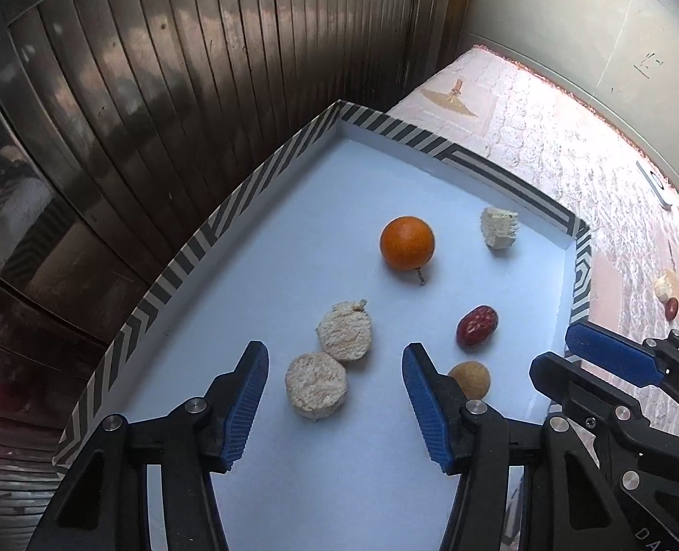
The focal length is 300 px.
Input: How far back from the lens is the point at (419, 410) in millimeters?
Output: 96 mm.
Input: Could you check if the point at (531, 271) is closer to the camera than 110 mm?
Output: No.
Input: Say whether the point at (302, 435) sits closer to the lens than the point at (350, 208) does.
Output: Yes.
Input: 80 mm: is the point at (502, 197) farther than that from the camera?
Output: Yes.
